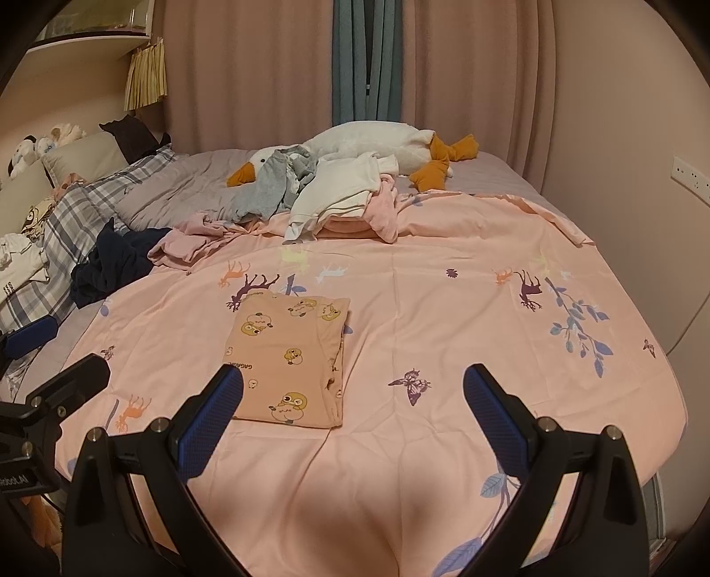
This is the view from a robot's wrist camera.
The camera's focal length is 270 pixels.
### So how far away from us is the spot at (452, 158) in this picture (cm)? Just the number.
105.1

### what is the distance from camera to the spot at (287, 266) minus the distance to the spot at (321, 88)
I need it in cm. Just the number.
-50.9

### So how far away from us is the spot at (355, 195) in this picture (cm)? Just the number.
58.0

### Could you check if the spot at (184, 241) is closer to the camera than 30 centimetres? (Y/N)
N

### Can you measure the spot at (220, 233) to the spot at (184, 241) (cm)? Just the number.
10.4

